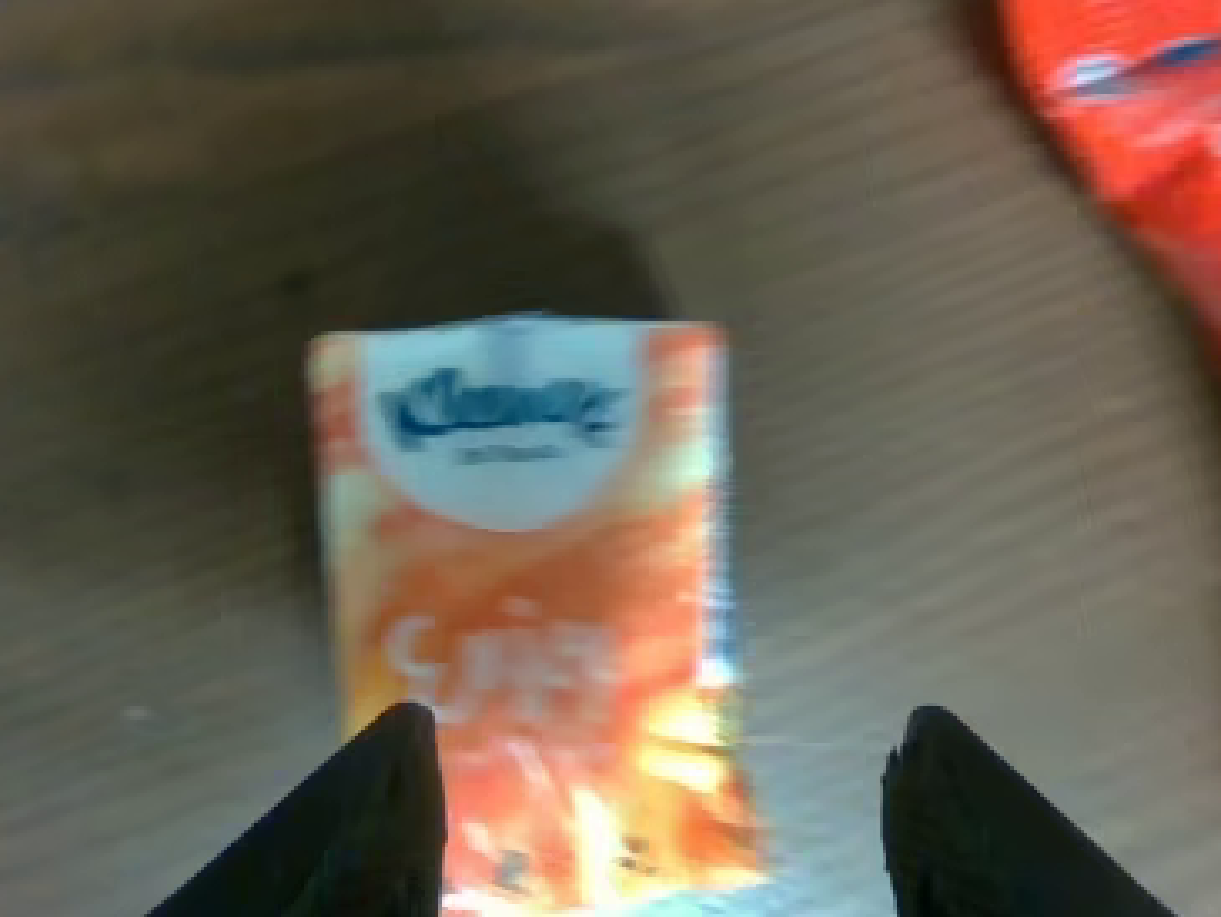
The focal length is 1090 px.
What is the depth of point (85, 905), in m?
0.15
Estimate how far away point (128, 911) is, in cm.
14.9
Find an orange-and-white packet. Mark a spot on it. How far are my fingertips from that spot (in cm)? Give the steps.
Where the fingertips would meet: at (646, 767), depth ≈ 9.5 cm
Orange-and-white packet: at (520, 433), depth ≈ 13.0 cm
Forward = object depth − fingertip depth = 13.0 − 9.5 = 3.5 cm
Right of the fingertips ≈ -1.5 cm
Down from the fingertips ≈ -2.8 cm
Total distance = √(forward² + right² + down²) = √(3.5² + (-1.5)² + (-2.8)²) = 4.7 cm
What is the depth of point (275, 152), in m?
0.16
